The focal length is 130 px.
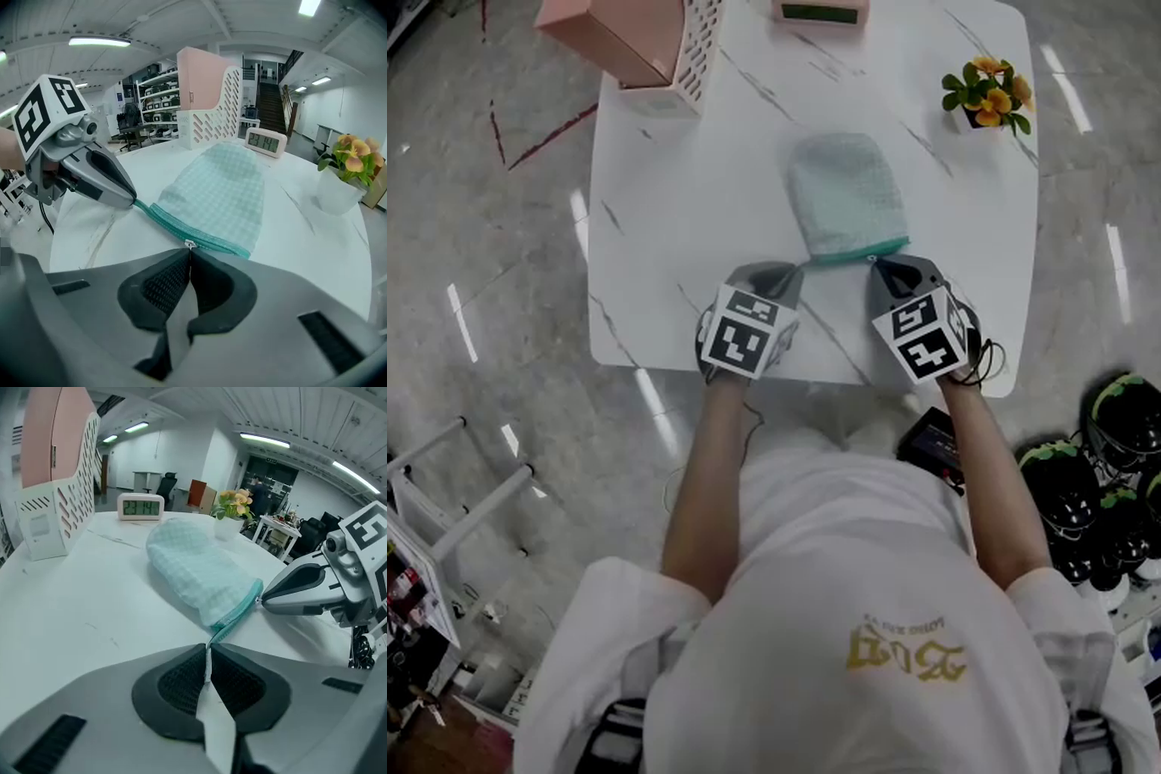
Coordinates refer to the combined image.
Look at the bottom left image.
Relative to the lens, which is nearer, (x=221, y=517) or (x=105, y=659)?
(x=105, y=659)

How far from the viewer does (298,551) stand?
1.742m

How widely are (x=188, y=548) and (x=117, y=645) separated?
0.156 meters

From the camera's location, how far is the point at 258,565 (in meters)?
0.285

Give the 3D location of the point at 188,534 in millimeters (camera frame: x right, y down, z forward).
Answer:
(-9, -72, 196)

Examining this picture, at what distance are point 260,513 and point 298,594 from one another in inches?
137.91

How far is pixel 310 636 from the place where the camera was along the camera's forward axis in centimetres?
14.2

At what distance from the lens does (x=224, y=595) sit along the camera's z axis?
0.152 m

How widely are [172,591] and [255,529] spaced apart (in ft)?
9.927

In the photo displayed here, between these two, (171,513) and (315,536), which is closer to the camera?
(171,513)

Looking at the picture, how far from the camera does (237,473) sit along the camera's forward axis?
3.251 m

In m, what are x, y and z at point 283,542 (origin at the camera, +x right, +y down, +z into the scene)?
(1.808, -0.780, 2.144)

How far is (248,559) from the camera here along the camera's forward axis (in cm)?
29.5

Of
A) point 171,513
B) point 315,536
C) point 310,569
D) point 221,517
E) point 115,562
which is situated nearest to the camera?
point 310,569

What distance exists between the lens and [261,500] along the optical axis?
2560 millimetres

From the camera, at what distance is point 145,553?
0.227 meters

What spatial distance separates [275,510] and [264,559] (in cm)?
209.5
